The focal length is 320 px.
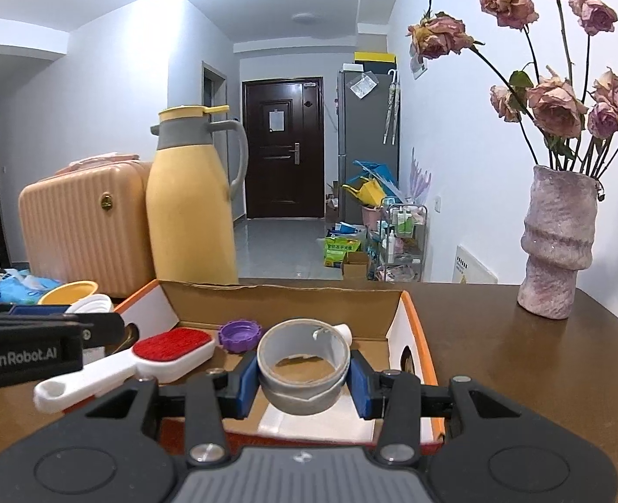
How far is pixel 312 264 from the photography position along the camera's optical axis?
2.988m

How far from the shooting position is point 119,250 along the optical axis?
0.456m

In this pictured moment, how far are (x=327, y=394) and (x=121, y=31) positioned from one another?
345.0 cm

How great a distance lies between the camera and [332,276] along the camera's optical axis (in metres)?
2.656

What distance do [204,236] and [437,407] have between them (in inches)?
17.00

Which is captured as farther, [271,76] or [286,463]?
[271,76]

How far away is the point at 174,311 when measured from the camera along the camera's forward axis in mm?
417

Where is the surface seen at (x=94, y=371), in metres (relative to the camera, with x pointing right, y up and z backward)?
(-0.169, -0.090, -0.200)

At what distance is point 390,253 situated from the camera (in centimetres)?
203.3

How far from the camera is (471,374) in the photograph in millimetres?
314

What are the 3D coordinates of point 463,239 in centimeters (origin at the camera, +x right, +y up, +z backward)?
(70.5, 6.6, -136.4)

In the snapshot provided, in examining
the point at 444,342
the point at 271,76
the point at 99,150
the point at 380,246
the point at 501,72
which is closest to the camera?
the point at 444,342

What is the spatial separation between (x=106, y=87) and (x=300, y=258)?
257.3cm

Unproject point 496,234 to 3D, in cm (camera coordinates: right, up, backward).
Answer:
(68.2, 7.5, -104.2)

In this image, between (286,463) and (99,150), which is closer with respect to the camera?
(286,463)

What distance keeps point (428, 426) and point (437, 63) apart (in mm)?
1917

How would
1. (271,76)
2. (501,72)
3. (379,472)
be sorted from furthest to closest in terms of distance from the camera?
(271,76), (501,72), (379,472)

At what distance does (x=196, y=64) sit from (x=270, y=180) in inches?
81.47

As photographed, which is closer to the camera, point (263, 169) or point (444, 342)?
point (444, 342)

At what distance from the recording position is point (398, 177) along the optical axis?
279.2cm

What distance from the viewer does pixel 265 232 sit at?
4078 millimetres

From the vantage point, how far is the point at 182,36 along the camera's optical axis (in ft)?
7.937

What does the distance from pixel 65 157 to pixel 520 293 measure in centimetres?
364.6
